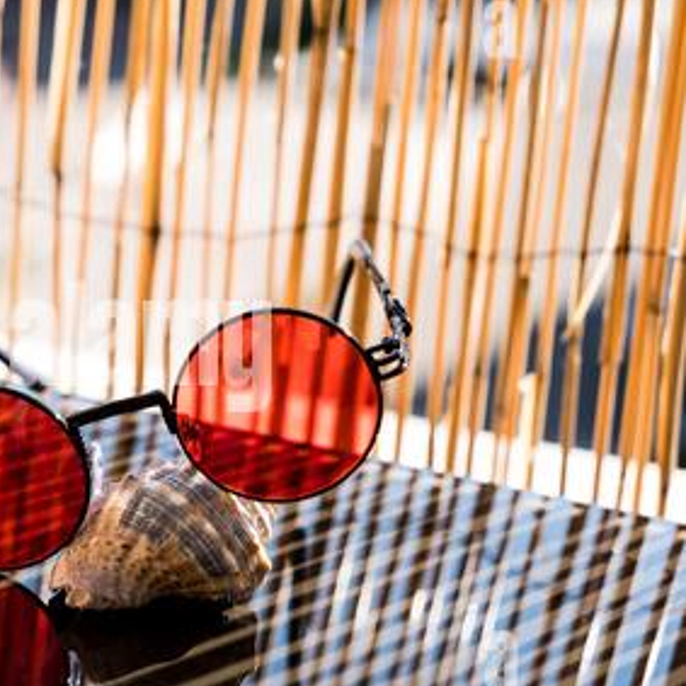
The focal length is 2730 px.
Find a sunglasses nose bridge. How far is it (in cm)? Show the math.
Location: (127, 410)
Edges: (66, 420), (173, 408)
Size in pixels = sqrt((173 - 66)**2 + (420 - 408)**2) = 108 px
Real size ~ 2.6 cm
Depth = focal length * real size / size in pixels = 2730 * 2.6 / 108 = 65.7 cm
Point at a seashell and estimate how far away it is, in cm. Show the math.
Location: (166, 544)
Edges: (54, 566), (270, 524)
Size in pixels = sqrt((270 - 54)**2 + (566 - 524)**2) = 220 px
Real size ~ 5.1 cm
Depth = focal length * real size / size in pixels = 2730 * 5.1 / 220 = 63.3 cm
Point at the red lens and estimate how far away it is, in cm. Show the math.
Location: (277, 406)
Edges: (175, 410), (379, 403)
Size in pixels = sqrt((379 - 175)**2 + (410 - 403)**2) = 204 px
Real size ~ 5.0 cm
Depth = focal length * real size / size in pixels = 2730 * 5.0 / 204 = 66.9 cm
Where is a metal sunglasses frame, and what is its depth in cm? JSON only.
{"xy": [90, 415], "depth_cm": 64.5}
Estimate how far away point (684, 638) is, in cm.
64.9
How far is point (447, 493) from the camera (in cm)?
74.2
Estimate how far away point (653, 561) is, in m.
0.70
